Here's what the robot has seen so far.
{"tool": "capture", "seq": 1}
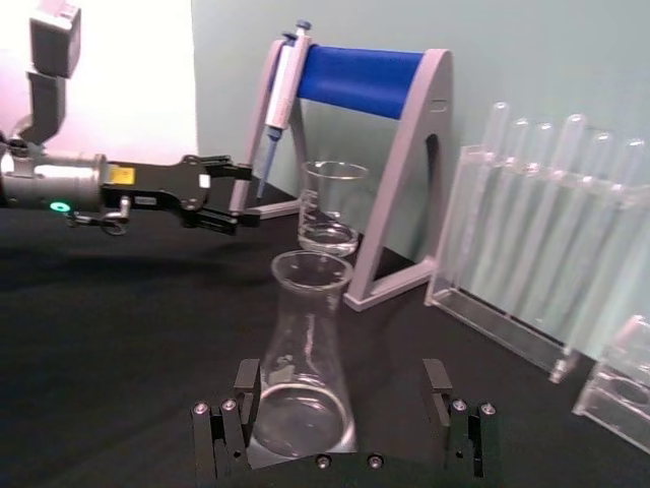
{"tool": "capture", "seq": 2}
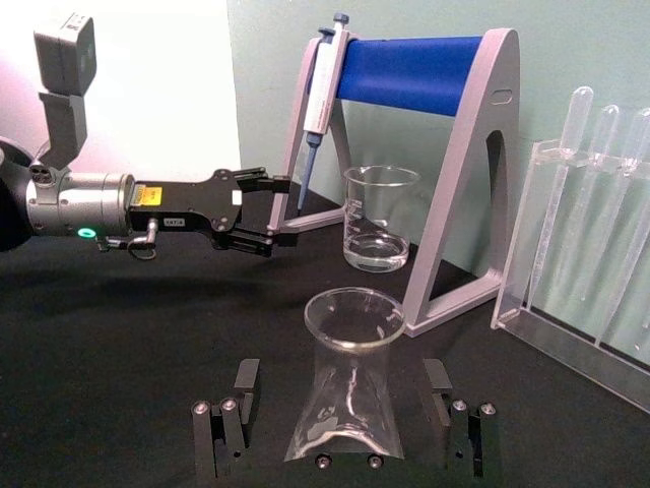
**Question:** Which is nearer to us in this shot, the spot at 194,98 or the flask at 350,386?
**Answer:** the flask at 350,386

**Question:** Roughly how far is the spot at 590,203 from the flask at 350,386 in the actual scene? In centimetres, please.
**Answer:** around 32.2 cm

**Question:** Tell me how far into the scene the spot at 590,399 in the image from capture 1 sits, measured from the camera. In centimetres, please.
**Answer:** around 34.5 cm

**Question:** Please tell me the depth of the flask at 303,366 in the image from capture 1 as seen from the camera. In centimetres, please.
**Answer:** around 23.1 cm

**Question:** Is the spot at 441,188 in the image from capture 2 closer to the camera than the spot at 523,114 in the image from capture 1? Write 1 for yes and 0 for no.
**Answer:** 1

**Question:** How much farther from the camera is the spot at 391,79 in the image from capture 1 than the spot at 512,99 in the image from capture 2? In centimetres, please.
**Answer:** 7.9 cm

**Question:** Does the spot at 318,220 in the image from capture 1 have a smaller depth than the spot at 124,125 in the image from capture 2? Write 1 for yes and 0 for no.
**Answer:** 1

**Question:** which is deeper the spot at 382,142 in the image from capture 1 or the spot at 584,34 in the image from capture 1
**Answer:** the spot at 382,142 in the image from capture 1

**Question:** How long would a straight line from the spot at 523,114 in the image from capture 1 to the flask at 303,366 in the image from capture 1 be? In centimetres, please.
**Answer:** around 35.9 cm

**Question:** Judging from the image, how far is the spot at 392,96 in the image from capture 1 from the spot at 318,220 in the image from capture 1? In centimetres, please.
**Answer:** around 19.0 cm

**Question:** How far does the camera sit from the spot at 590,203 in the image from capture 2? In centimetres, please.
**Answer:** around 36.8 cm

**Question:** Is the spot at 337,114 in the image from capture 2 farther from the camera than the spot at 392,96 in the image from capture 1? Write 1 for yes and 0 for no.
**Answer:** 1

